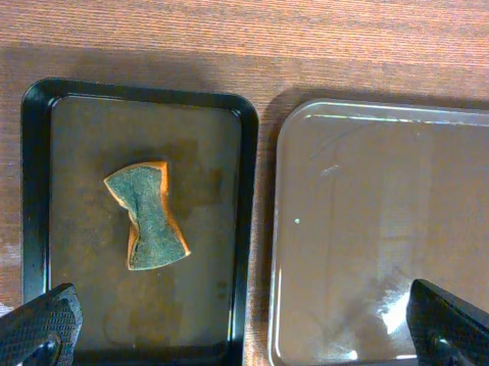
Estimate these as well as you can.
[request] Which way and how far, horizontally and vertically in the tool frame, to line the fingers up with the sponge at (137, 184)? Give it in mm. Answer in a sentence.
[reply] Move the gripper 92 millimetres to the left and 52 millimetres down.
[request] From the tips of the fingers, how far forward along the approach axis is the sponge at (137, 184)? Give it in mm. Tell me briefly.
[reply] Something like 182 millimetres.
